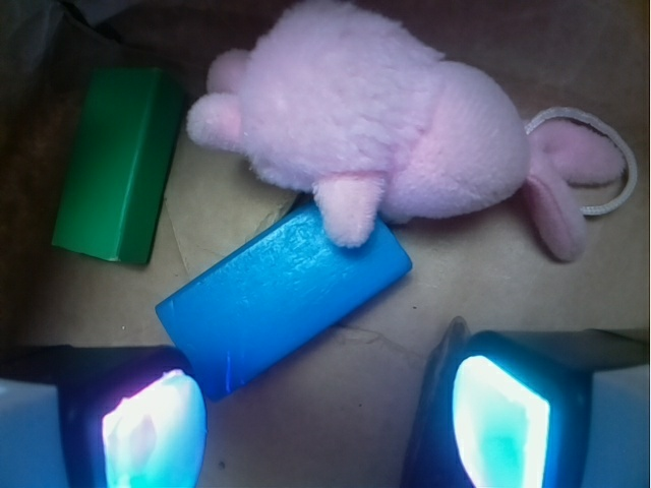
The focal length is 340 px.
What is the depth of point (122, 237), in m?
0.10
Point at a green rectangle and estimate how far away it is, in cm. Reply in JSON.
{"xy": [113, 163], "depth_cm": 10.2}
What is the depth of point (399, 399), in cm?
9.3
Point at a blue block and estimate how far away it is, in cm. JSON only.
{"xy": [285, 295], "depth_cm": 8.3}
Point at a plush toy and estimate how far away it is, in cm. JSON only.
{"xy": [376, 132], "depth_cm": 6.2}
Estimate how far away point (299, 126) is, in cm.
6.4
